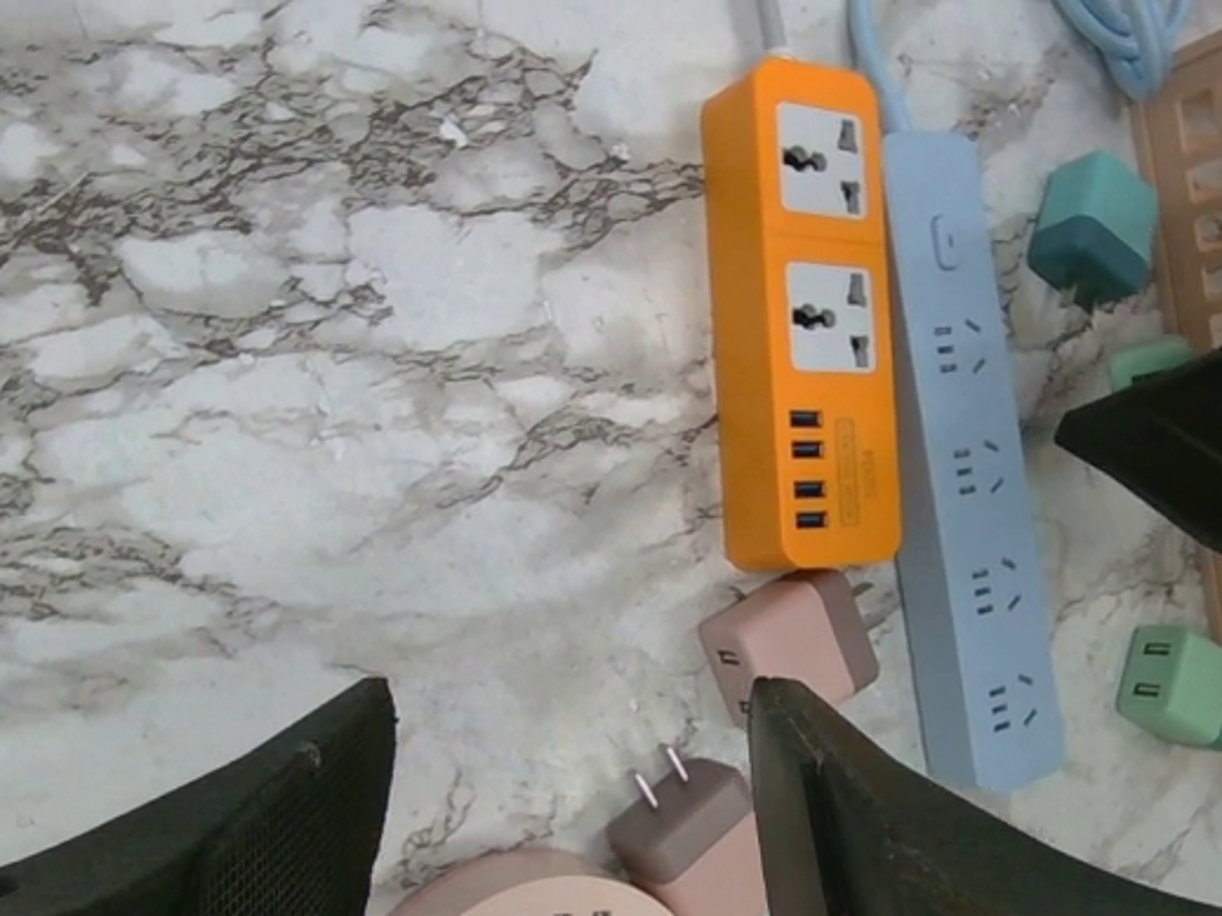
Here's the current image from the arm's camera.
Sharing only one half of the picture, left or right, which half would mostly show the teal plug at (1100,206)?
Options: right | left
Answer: right
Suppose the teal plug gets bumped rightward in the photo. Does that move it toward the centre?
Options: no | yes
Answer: no
